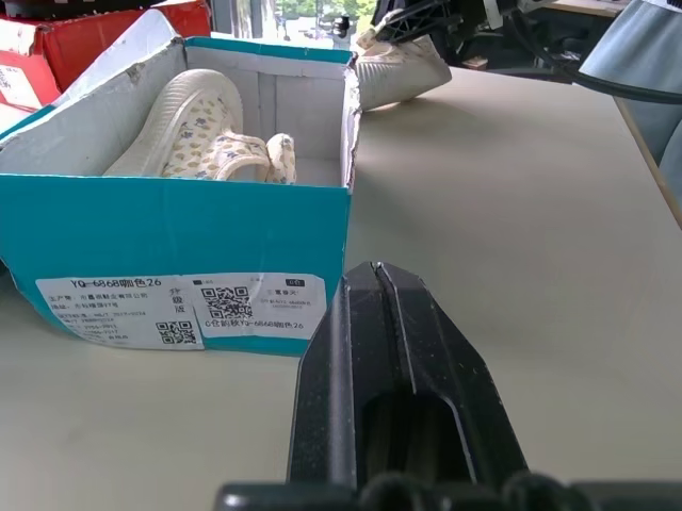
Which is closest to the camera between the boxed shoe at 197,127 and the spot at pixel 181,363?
The spot at pixel 181,363

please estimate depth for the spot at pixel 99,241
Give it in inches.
5.5 in

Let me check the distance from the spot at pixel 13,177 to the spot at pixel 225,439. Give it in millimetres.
110 mm

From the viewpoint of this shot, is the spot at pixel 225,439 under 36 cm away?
Yes

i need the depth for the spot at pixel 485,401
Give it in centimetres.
6.1 cm

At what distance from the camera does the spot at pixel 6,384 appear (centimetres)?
16.3 cm

